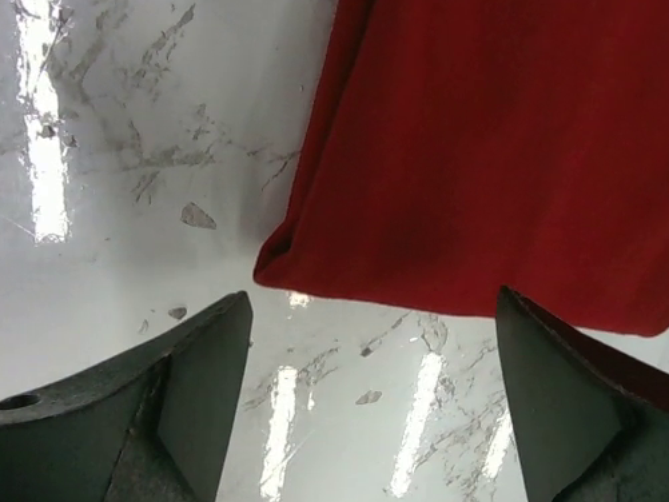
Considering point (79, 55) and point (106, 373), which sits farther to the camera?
point (79, 55)

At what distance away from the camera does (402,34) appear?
13.5 centimetres

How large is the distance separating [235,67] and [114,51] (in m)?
0.030

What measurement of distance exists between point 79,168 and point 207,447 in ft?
0.265

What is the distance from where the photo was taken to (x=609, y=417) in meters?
0.074

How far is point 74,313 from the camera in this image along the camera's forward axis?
162mm

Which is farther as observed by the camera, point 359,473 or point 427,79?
point 359,473

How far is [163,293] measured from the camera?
0.549 feet

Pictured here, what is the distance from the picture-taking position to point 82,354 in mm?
169

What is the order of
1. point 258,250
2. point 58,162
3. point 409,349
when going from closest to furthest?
point 58,162, point 258,250, point 409,349

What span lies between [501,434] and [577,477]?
17.8cm

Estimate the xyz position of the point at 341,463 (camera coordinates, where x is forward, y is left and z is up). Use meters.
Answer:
(0.227, -0.003, -0.092)

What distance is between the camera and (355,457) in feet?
0.749

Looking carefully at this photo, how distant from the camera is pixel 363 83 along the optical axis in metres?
0.138

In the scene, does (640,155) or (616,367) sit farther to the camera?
(640,155)

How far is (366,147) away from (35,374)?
0.402 ft

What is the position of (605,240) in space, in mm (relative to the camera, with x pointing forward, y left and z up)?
(183, -99, 4)

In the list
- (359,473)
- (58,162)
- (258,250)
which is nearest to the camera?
(58,162)

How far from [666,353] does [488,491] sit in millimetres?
120

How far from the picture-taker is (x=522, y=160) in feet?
0.527

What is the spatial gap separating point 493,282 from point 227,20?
0.116 meters

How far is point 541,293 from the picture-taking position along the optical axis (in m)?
0.186

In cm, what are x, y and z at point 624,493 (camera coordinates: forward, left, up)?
(7.0, -4.0, -3.4)
